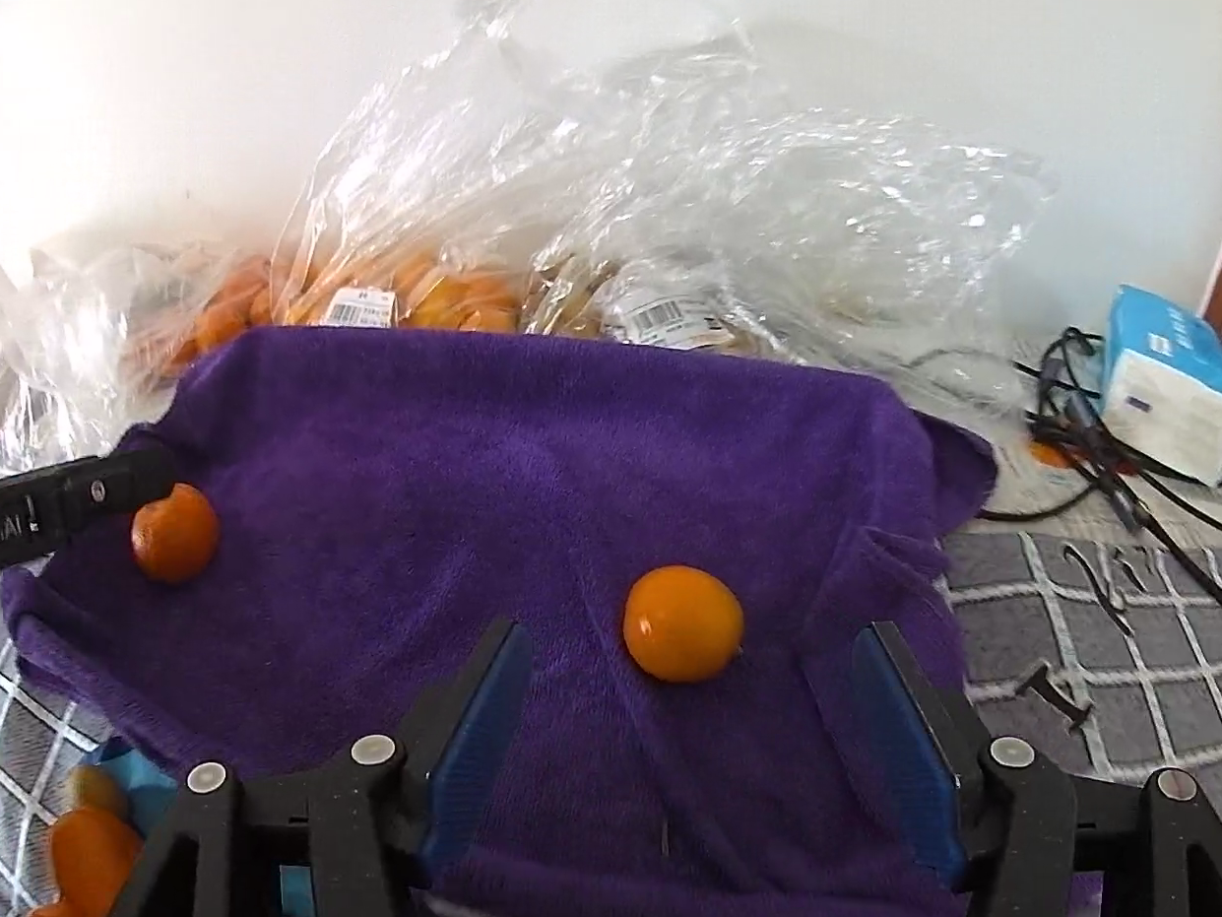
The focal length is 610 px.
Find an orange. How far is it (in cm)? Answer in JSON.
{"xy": [682, 628], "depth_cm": 16.3}
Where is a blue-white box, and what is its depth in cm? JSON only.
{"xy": [1170, 388], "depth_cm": 25.3}
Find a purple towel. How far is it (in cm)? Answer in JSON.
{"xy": [404, 491], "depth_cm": 22.6}
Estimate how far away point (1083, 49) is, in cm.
26.2
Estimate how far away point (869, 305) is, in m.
0.319
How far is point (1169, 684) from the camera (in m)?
0.173
